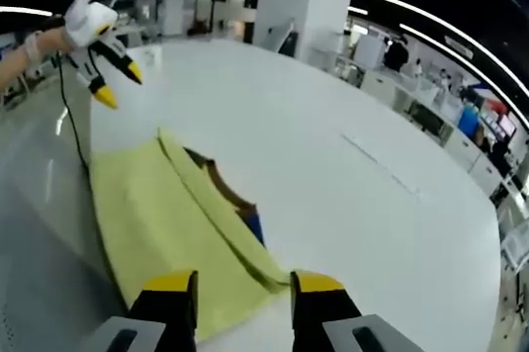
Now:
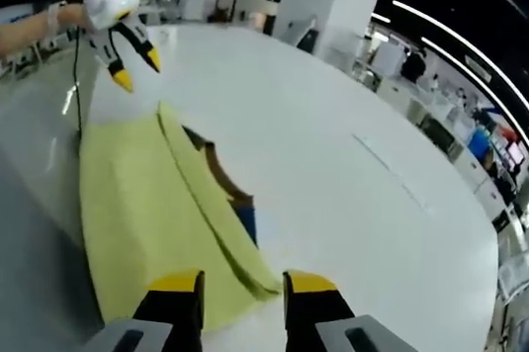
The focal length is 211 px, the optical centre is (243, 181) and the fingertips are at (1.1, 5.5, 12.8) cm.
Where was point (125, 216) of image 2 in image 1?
[145, 236]
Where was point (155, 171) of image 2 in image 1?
[166, 192]
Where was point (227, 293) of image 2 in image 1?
[243, 292]
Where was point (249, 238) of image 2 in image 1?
[258, 242]
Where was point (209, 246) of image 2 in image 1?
[224, 254]
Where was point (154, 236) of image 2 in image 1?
[175, 251]
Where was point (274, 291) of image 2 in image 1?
[286, 284]
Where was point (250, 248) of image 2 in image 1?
[261, 251]
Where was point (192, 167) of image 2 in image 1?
[197, 184]
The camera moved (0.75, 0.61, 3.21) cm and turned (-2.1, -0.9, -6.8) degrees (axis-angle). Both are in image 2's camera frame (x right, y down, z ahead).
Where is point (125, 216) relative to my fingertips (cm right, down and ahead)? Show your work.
Same point in image 1: (145, 236)
Lens distortion: too large to triangulate
Estimated depth ≈ 20.8 cm
Right of the camera ≈ -13.3 cm
Down from the camera ≈ 3.9 cm
Offset = (right, down, depth) - fingertips = (-13.3, 3.9, 20.8) - (1.1, 5.5, 12.8) = (-14.4, -1.6, 8.0) cm
Between the fingers? no
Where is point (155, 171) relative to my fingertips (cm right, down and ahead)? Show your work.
Same point in image 1: (166, 192)
Lens distortion: too large to triangulate
Estimated depth ≈ 26.7 cm
Right of the camera ≈ -11.9 cm
Down from the camera ≈ -1.3 cm
Offset = (right, down, depth) - fingertips = (-11.9, -1.3, 26.7) - (1.1, 5.5, 12.8) = (-13.0, -6.8, 13.9) cm
Between the fingers? no
